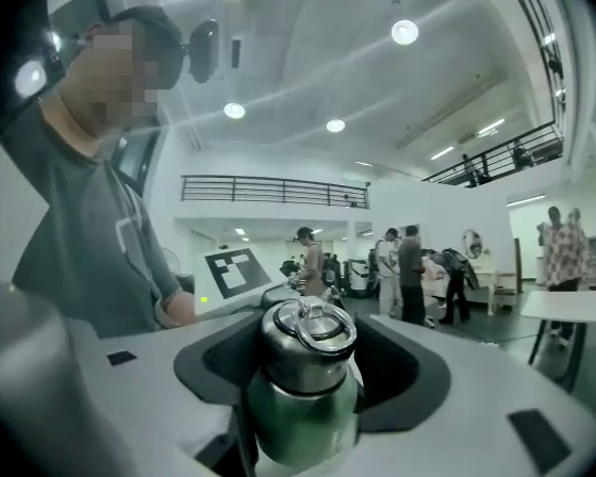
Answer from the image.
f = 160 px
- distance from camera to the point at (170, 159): 3.5 meters
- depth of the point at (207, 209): 4.2 meters
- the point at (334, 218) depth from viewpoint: 5.0 meters
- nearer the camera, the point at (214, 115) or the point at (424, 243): the point at (424, 243)
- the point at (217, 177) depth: 4.4 meters
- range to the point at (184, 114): 3.2 meters
